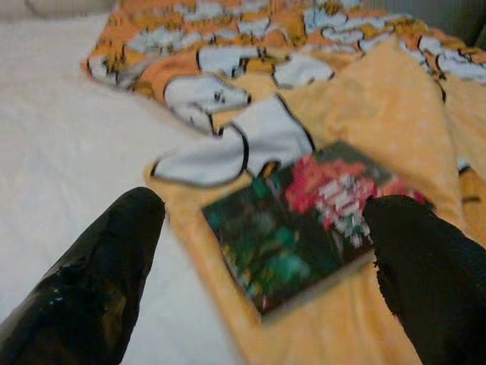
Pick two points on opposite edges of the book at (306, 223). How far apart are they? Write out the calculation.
Actual span ≈ 19.2 cm
Edges: (227, 268), (395, 175)
Span in the image = sqrt((395 - 227)^2 + (268 - 175)^2) = 192 px
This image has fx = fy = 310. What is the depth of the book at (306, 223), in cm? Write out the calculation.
Distance = focal length * actual span / span in the image = 310 * 19.2 / 192 = 31.0 cm
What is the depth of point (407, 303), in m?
0.08
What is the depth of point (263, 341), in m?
0.24
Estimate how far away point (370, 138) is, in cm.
35.4
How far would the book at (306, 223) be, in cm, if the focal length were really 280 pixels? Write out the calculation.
Distance = focal length * actual span / span in the image = 280 * 19.2 / 192 = 28.0 cm
